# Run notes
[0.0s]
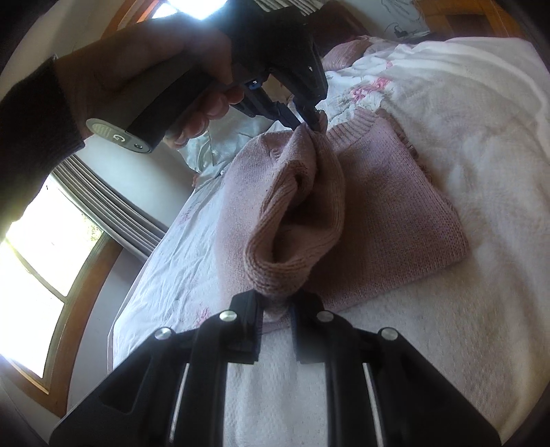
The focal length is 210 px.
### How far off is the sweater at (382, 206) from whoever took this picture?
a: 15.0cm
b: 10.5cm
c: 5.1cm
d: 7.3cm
a: 15.0cm

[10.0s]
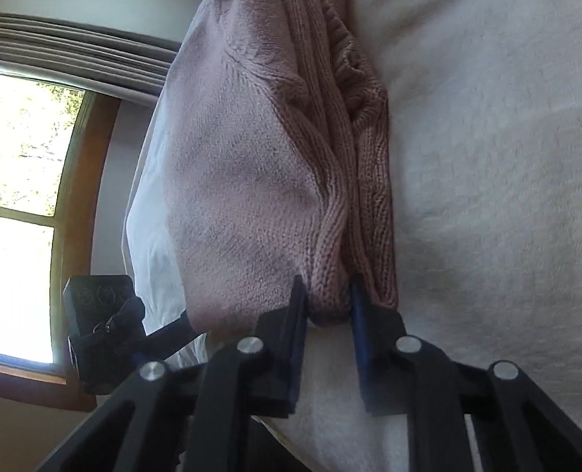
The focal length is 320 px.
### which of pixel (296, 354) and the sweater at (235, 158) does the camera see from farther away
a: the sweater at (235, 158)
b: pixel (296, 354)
a: the sweater at (235, 158)

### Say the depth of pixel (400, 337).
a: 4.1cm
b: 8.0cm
b: 8.0cm

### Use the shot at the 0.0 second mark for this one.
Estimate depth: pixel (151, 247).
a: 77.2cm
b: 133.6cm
b: 133.6cm

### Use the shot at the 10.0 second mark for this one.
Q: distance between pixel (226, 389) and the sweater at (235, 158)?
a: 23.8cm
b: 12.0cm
b: 12.0cm

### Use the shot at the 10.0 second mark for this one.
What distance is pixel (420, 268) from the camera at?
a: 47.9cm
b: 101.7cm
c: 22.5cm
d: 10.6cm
d: 10.6cm

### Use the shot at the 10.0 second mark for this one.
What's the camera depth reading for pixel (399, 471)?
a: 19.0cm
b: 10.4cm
b: 10.4cm

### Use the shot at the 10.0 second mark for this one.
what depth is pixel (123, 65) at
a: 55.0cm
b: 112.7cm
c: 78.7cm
b: 112.7cm

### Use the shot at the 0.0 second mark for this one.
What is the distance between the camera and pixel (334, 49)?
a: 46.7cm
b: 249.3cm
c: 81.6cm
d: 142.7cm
c: 81.6cm

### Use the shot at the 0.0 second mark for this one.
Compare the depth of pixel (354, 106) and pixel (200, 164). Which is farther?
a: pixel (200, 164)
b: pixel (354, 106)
a: pixel (200, 164)

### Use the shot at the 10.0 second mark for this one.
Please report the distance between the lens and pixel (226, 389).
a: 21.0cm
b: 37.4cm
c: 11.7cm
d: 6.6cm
d: 6.6cm

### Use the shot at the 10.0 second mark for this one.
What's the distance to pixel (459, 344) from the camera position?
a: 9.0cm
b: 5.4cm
a: 9.0cm

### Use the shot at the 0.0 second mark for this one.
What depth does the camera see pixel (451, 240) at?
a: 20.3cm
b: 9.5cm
b: 9.5cm

